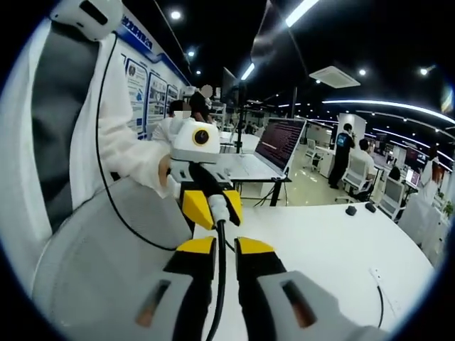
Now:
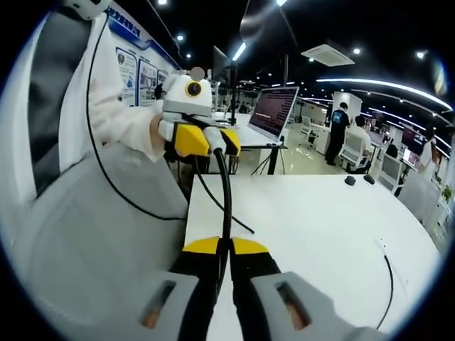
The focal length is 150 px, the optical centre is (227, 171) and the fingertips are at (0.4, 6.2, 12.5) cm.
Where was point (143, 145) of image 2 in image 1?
[152, 182]
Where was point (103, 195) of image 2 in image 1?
[113, 229]
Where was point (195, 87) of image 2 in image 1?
[203, 134]
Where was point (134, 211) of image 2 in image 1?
[142, 243]
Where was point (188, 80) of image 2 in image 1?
[195, 127]
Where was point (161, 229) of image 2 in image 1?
[166, 258]
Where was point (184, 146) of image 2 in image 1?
[189, 214]
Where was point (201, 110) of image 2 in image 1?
[208, 157]
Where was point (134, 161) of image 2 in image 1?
[143, 195]
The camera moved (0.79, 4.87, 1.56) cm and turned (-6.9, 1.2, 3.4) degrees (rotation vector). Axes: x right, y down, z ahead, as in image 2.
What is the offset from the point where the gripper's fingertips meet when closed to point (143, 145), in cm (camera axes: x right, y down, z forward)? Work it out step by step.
In image 1: (152, 182)
Lens distortion: too large to triangulate
Depth by eye ~ 26.1 cm
Right of the camera ~ -16.5 cm
Down from the camera ~ -5.1 cm
From the fingertips = (right, down, depth) - fingertips = (-16.5, -5.1, 26.1) - (0.4, 6.2, 12.5) = (-16.9, -11.3, 13.6) cm
Between the fingers? no
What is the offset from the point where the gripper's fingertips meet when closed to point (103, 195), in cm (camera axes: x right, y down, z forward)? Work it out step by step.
In image 1: (113, 229)
Lens distortion: too large to triangulate
Depth by eye ~ 17.5 cm
Right of the camera ~ -19.6 cm
Down from the camera ~ 3.7 cm
From the fingertips = (right, down, depth) - fingertips = (-19.6, 3.7, 17.5) - (0.4, 6.2, 12.5) = (-20.0, -2.5, 5.0) cm
Between the fingers? no
